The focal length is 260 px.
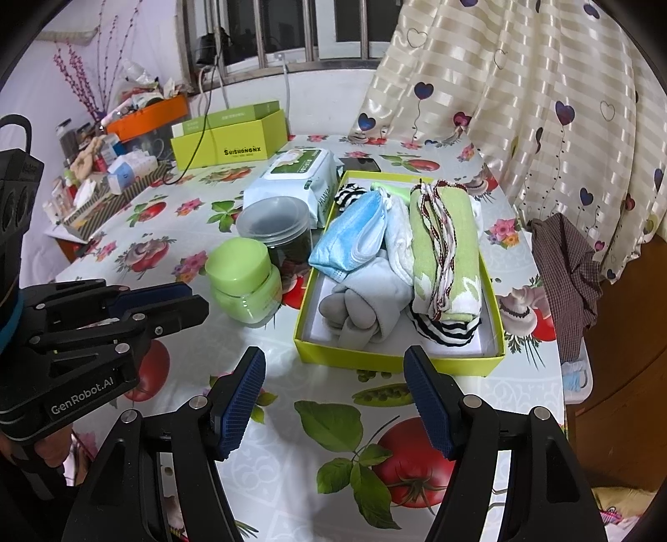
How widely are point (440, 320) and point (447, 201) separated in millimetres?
93

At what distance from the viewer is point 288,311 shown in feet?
0.741

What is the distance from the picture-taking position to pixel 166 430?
0.061 m

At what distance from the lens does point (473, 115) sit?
1.396 feet

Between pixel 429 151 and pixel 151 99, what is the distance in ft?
2.569

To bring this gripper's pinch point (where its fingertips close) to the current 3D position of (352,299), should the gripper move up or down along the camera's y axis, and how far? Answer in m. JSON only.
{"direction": "up", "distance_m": 0.025}

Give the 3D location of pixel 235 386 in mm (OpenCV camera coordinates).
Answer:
(-35, 38, 83)

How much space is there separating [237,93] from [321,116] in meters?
0.268

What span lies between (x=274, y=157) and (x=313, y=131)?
0.177m

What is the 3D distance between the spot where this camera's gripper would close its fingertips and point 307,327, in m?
0.067

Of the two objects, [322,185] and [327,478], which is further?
[322,185]

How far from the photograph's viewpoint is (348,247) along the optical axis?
181 mm

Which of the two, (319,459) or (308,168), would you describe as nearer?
(319,459)

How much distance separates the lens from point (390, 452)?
140 mm

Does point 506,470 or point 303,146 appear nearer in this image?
point 506,470

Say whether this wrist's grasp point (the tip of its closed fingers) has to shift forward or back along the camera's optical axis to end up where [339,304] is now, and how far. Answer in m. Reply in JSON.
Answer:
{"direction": "forward", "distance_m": 0.053}

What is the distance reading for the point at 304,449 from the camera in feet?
0.474

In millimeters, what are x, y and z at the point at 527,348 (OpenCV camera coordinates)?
(177, 59, 178)

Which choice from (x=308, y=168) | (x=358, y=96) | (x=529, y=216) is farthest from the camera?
(x=529, y=216)

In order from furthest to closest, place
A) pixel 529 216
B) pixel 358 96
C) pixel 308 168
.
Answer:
pixel 529 216, pixel 358 96, pixel 308 168

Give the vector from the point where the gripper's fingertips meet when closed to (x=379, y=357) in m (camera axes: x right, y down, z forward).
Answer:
(0.029, 0.012, 0.032)

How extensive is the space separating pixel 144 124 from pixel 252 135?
380 mm

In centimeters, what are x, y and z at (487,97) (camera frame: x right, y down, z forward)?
(34.0, -40.9, 37.3)

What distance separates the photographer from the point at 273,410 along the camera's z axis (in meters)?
0.164

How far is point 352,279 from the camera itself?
0.185 metres

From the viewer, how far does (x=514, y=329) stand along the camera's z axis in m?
0.195

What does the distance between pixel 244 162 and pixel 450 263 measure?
20.47 inches
